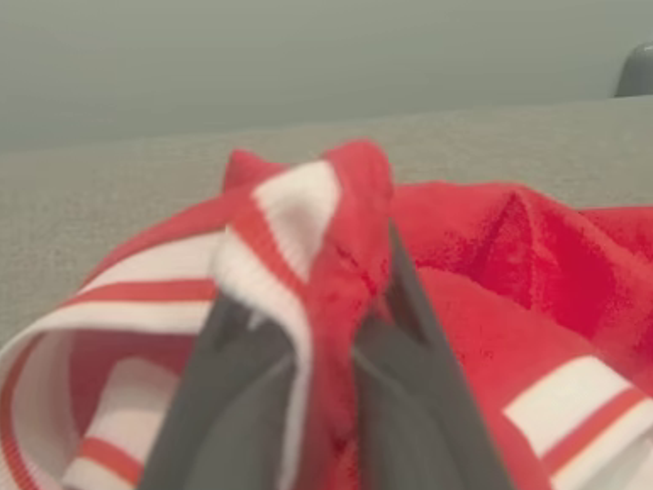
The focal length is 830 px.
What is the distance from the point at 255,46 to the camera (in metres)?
0.663

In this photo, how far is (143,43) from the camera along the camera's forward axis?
2.088ft

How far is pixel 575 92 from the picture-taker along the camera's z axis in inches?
30.80

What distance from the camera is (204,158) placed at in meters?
0.376

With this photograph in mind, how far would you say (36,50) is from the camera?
619 mm

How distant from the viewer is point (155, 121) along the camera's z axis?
2.240ft

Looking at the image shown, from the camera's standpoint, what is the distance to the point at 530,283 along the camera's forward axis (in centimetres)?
22.2

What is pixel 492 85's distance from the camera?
746 mm

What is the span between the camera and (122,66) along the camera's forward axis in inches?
25.47
